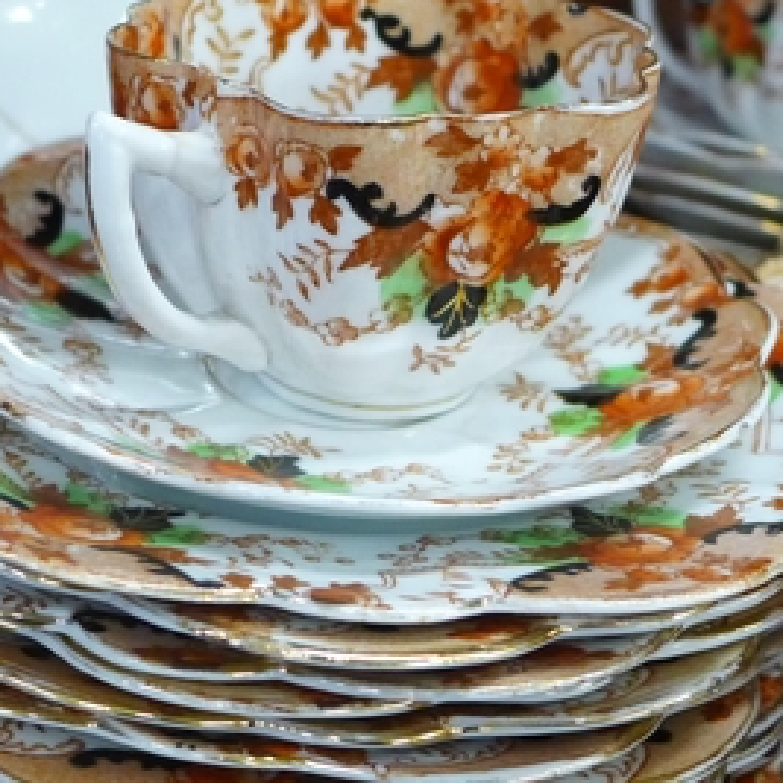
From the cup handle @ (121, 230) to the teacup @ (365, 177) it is 1.5 inches.
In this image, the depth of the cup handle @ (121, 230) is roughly 15.1 inches.
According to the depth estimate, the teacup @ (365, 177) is 14.7 inches from the camera.
